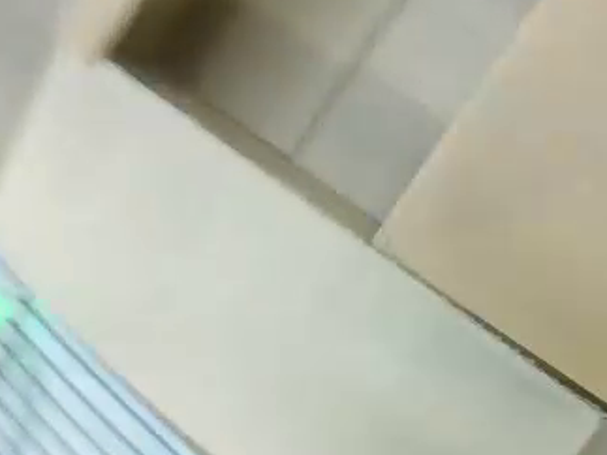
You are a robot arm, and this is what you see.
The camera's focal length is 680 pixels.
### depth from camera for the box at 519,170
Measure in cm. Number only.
23.3

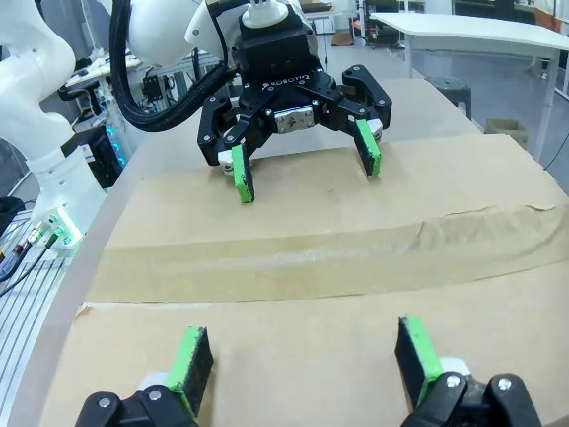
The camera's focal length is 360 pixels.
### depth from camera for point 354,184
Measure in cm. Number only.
25.0

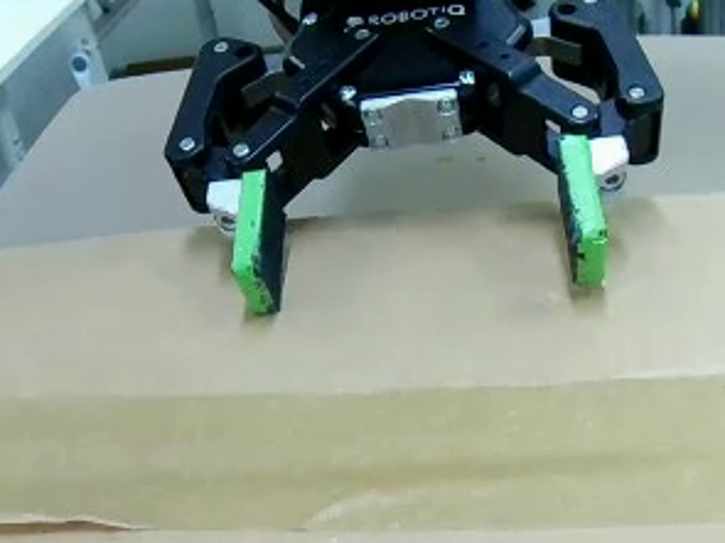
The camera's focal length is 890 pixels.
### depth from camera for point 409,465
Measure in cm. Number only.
19.1

